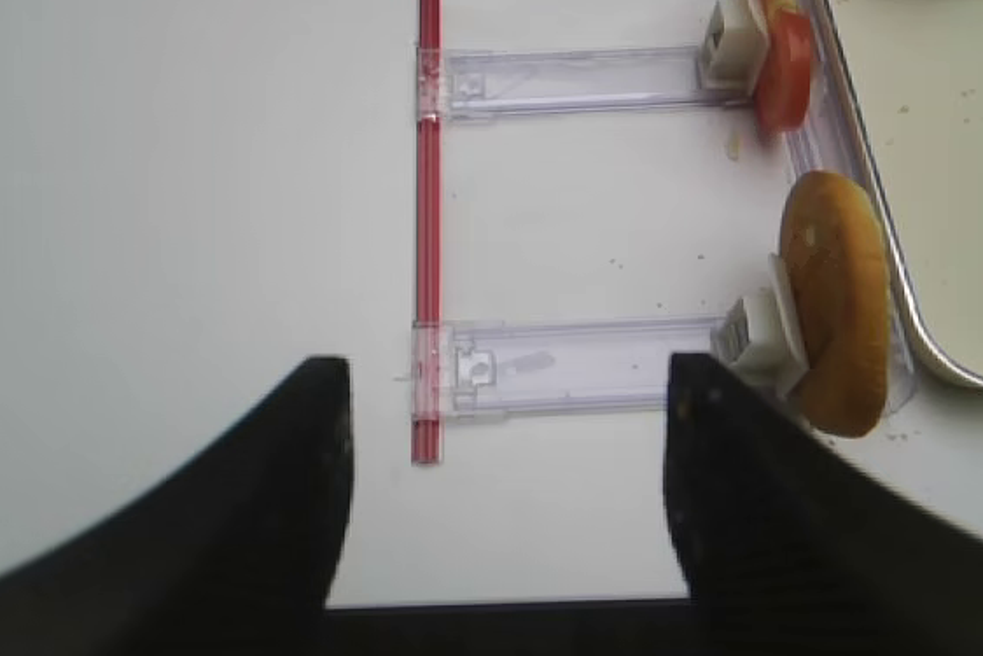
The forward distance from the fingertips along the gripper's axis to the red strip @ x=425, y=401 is 18.0 centimeters.
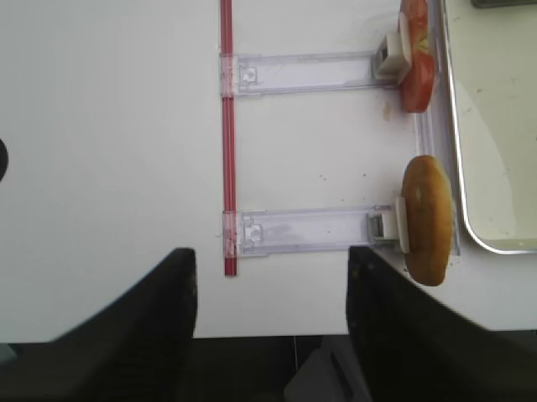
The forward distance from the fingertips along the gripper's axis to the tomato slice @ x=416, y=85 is 20.5 centimeters.
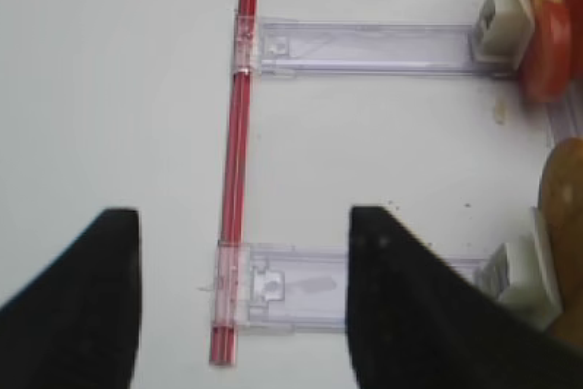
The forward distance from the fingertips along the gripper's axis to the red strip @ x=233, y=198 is 21.2 centimeters.
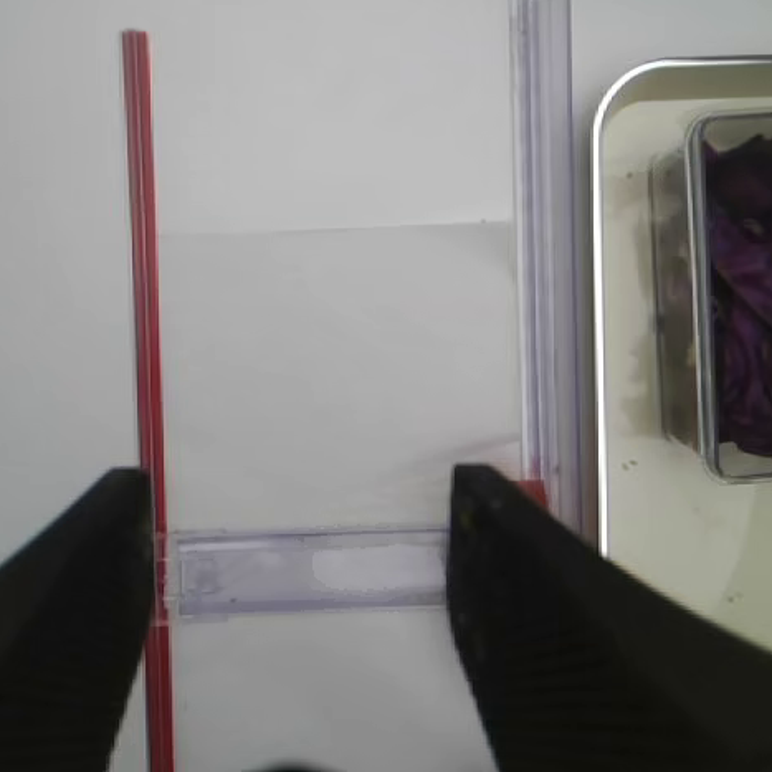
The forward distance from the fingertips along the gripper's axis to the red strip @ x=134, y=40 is 25.8 centimeters.
